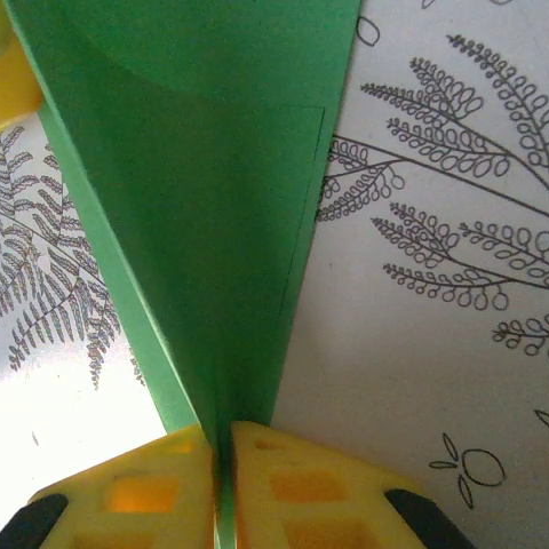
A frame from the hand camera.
In the tool frame, the paper near [215, 229] is offset from the fingertips by 2 mm left, 43 mm up and 13 mm forward.
